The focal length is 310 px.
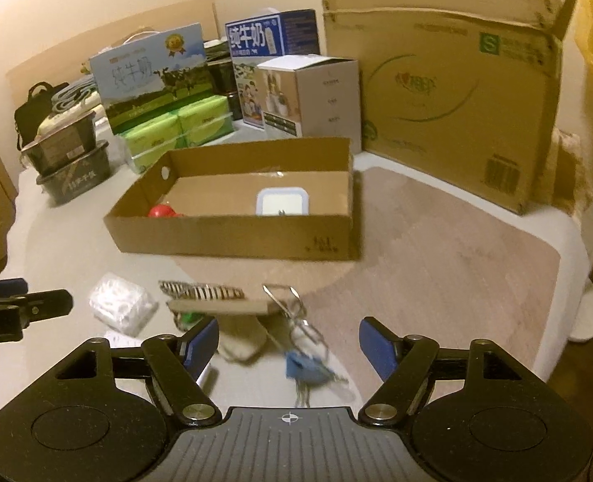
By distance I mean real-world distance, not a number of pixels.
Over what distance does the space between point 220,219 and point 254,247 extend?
2.06 inches

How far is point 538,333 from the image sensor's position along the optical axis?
23.7cm

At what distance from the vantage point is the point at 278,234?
339 millimetres

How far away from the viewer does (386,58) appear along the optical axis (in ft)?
1.368

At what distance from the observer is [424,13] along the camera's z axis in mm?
321

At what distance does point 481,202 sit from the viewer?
412 mm

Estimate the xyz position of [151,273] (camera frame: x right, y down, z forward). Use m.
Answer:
(-0.188, 0.041, 0.372)

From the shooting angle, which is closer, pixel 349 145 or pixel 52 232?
pixel 349 145

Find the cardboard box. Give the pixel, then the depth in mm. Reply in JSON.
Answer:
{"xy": [232, 239], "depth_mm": 355}

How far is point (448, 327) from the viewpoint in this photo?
0.269 m

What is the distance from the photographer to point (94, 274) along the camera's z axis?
38.3cm

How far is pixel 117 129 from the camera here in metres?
0.585

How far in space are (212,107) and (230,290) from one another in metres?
0.510

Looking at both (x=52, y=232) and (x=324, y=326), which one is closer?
(x=324, y=326)

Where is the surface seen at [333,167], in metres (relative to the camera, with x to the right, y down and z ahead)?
(0.061, -0.122, 0.502)

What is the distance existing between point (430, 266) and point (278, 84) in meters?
0.354

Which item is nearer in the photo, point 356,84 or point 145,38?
point 356,84

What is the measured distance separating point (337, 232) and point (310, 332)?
0.108 m
